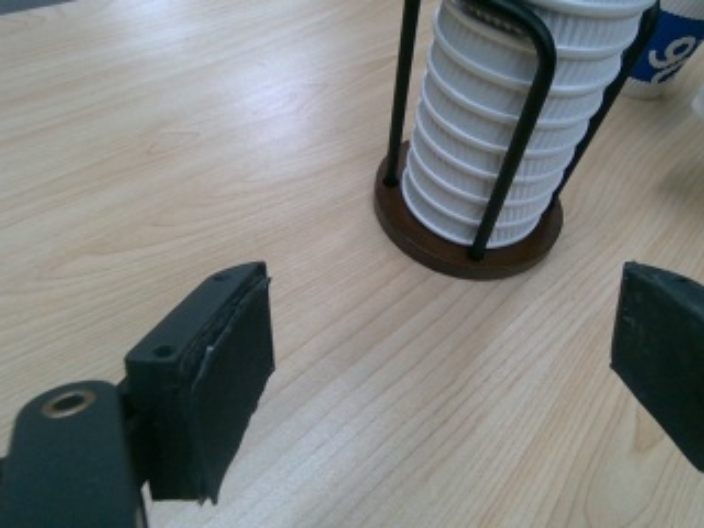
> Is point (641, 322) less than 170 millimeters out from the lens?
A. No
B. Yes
B
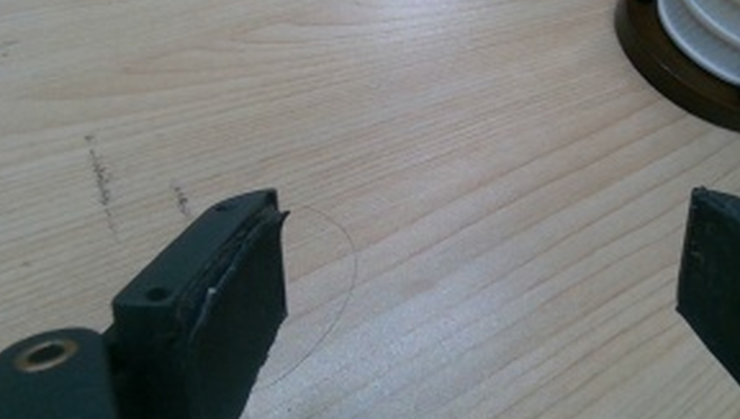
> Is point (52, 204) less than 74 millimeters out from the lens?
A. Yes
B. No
B
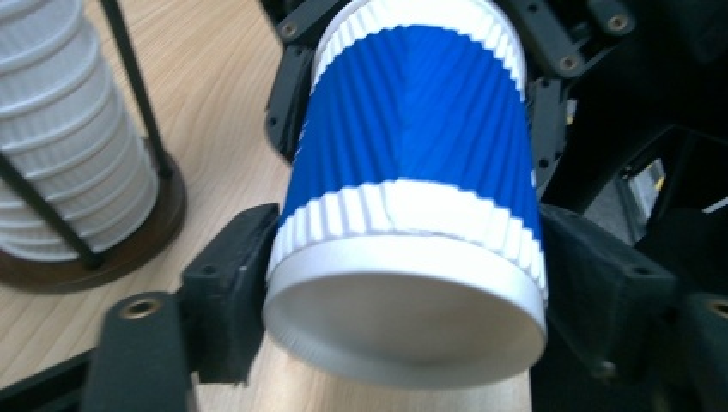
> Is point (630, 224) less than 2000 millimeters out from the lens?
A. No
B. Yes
B
